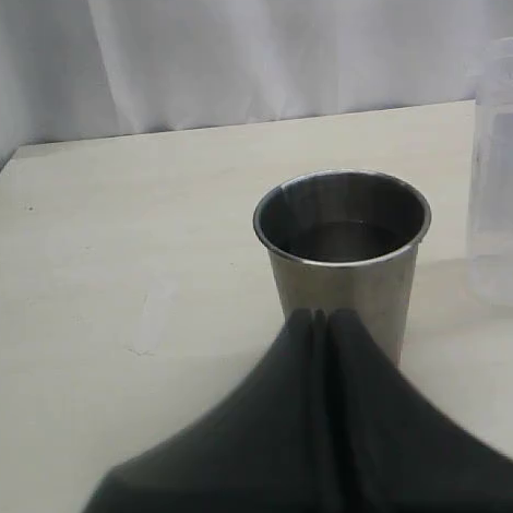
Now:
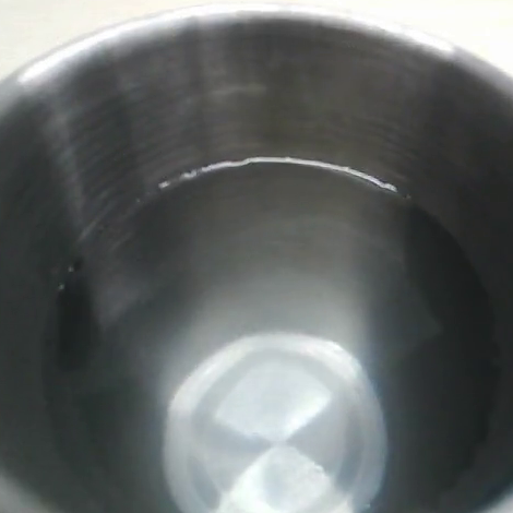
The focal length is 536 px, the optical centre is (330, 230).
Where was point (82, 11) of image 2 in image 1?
[244, 175]
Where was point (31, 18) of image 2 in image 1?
[218, 180]
